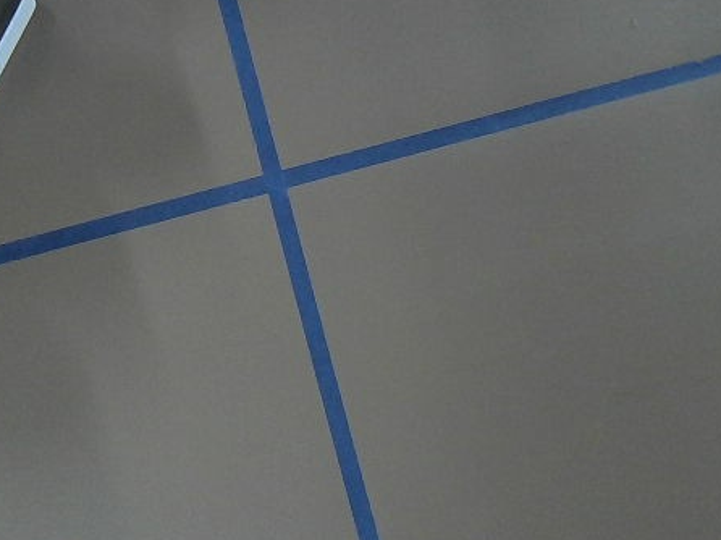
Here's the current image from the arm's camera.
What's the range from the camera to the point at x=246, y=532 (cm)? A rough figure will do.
38 centimeters.
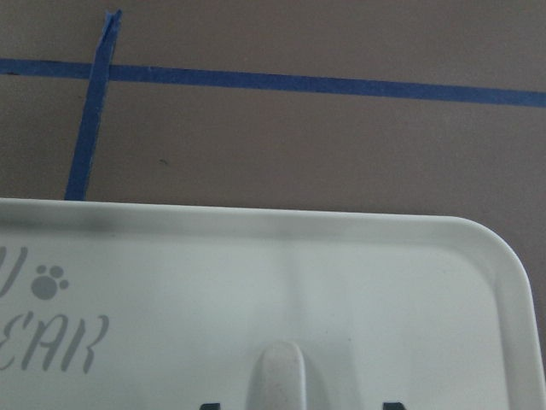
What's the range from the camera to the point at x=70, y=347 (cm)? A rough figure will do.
17 centimeters.
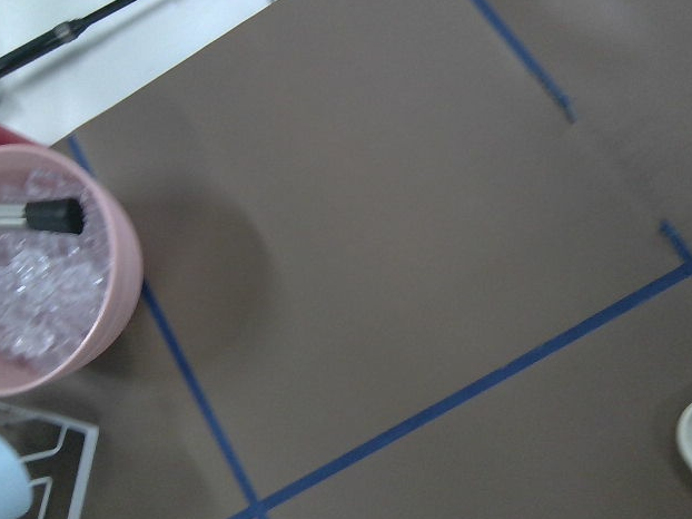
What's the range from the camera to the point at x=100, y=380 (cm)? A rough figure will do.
46 centimeters.
